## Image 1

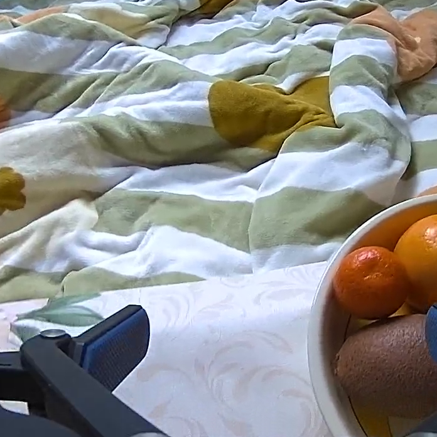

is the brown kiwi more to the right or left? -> right
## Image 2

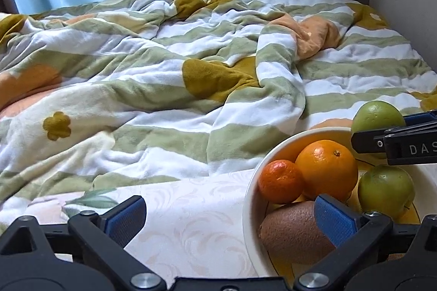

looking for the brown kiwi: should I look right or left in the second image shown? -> right
